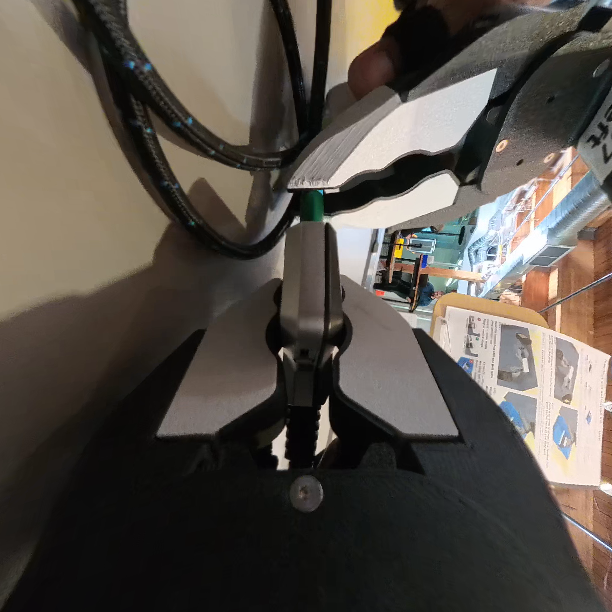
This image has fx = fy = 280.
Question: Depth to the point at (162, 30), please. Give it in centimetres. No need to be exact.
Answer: The camera is 8 centimetres from the point at (162, 30).

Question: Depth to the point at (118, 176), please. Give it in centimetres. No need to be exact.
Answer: The camera is 8 centimetres from the point at (118, 176).

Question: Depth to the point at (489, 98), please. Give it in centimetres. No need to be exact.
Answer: The camera is 12 centimetres from the point at (489, 98).

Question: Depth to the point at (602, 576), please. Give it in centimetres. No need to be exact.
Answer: The camera is 301 centimetres from the point at (602, 576).

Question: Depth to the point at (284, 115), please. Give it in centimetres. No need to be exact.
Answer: The camera is 15 centimetres from the point at (284, 115).

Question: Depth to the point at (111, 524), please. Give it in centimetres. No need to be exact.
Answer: The camera is 5 centimetres from the point at (111, 524).

